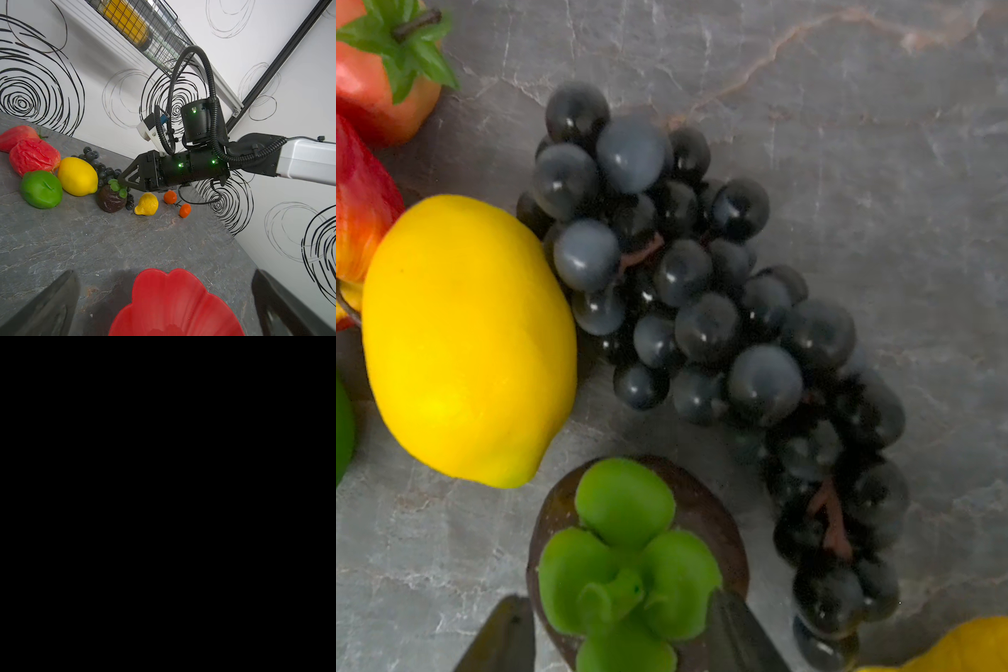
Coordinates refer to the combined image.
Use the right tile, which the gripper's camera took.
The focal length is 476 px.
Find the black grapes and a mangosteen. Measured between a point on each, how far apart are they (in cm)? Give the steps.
Black grapes: at (704, 318), depth ~ 12.3 cm
Mangosteen: at (623, 504), depth ~ 11.2 cm
Difference in the image plane ~ 4.6 cm
Depth difference = 12.3 - 11.2 = 1.1 cm
Total distance = sqrt(difference in the image plane**2 + depth difference**2) = sqrt(4.6**2 + 1.1**2) = 4.7 cm
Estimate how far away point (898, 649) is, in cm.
14.7
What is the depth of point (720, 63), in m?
0.198
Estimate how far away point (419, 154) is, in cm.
21.2
